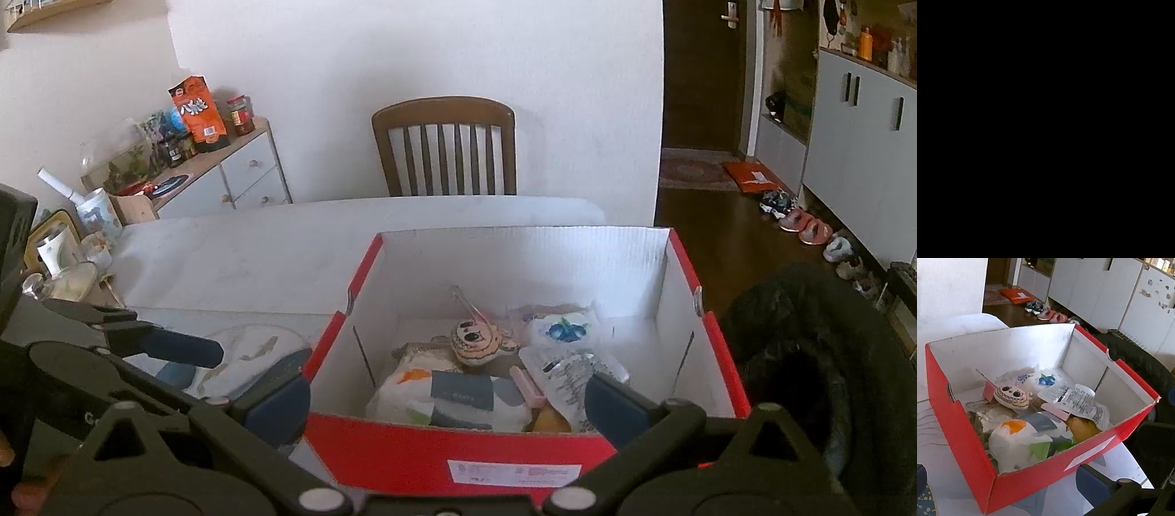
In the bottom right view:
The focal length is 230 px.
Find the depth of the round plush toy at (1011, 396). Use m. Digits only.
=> 0.307
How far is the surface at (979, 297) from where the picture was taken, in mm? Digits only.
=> 1270
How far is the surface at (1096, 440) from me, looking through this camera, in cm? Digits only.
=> 24.5
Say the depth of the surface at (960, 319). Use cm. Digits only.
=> 55.7
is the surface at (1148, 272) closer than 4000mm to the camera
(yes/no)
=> Yes
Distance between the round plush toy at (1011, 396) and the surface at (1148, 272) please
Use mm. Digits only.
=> 1826
